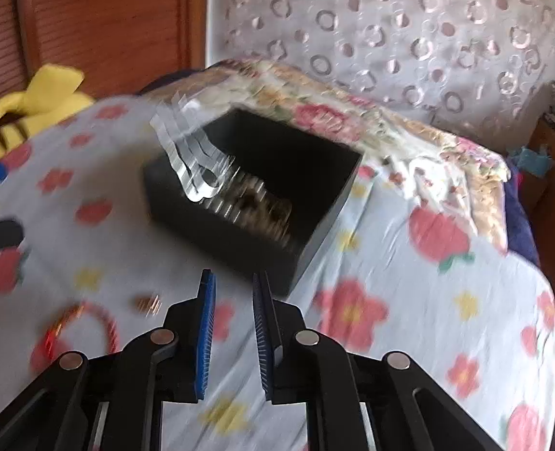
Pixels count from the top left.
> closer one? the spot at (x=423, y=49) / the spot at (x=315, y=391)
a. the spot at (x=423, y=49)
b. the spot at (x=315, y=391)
b
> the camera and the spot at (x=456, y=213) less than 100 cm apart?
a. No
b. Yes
b
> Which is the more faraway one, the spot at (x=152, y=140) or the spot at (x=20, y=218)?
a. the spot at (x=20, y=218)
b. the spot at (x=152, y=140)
b
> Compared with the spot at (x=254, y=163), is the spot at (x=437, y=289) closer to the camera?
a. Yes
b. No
a
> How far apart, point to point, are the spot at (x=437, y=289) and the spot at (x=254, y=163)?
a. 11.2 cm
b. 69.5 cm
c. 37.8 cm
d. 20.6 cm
d
